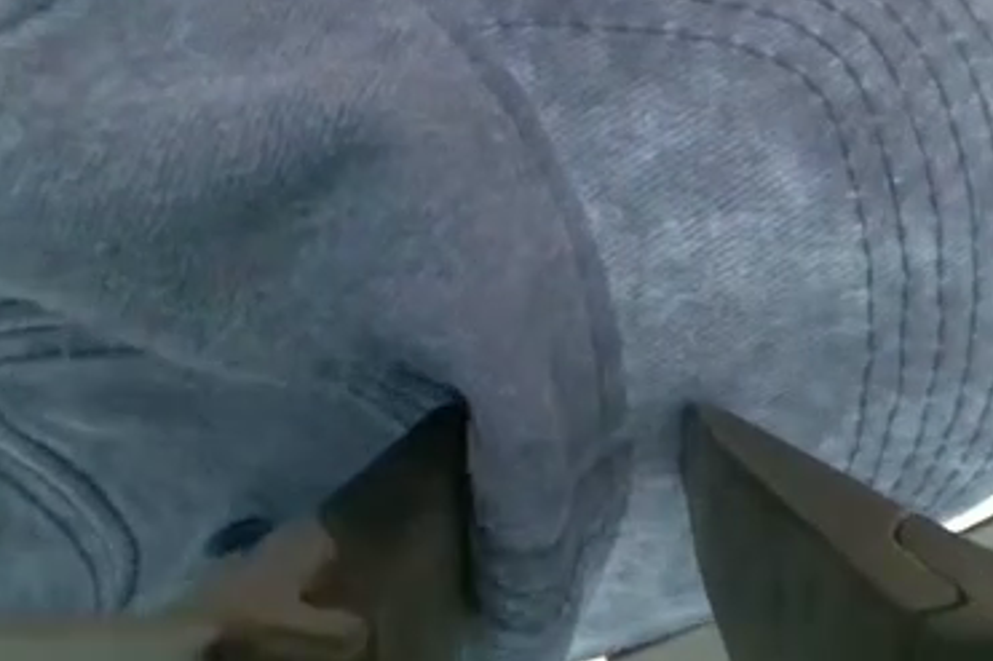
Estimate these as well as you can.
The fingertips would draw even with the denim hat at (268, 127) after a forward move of 0.6 centimetres.
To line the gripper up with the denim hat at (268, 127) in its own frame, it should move 3.8 centimetres left and 4.0 centimetres up.
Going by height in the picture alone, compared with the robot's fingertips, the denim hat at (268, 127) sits higher.
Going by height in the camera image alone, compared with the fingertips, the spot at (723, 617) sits lower.
